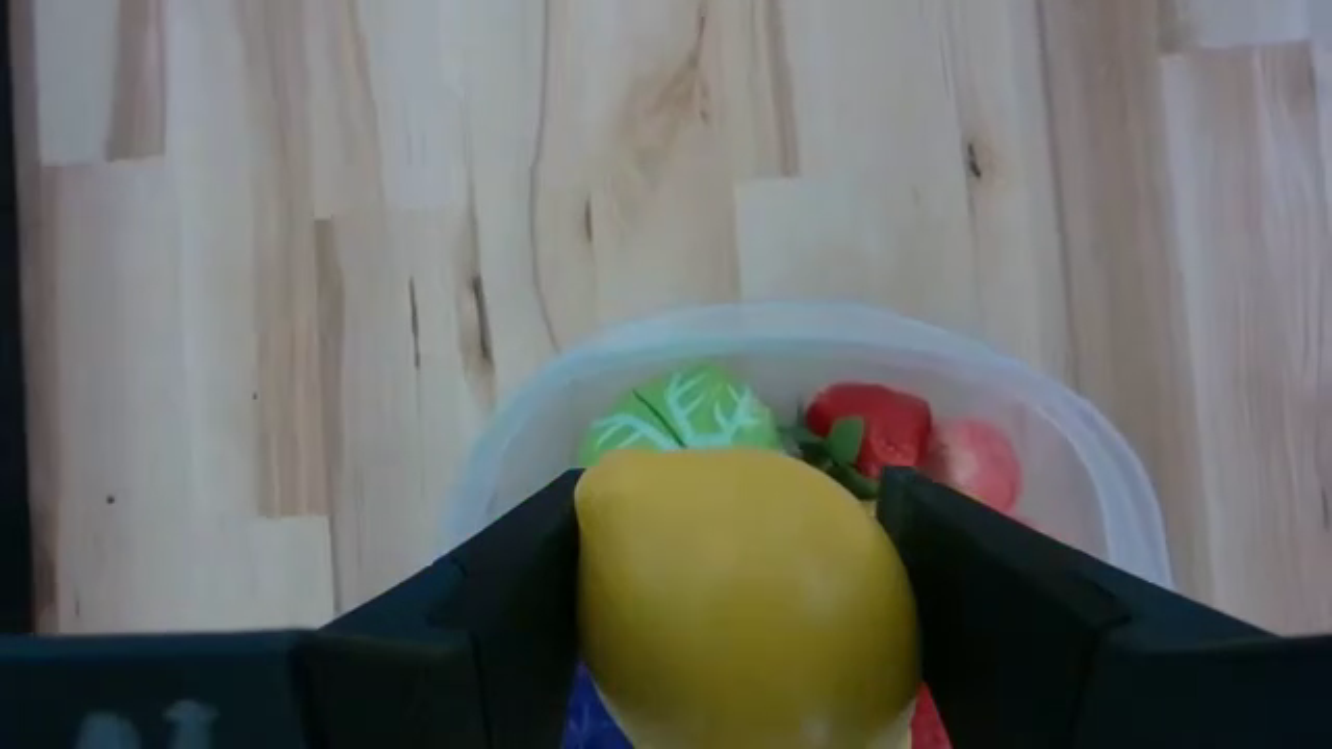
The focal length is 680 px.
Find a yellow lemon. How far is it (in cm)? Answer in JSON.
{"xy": [744, 593], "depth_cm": 7.5}
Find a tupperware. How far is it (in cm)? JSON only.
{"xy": [1083, 450], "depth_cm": 15.7}
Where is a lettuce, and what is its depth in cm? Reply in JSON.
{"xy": [683, 412], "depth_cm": 15.8}
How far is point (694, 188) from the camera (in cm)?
20.6
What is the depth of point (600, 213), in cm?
20.7
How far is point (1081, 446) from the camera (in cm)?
15.7
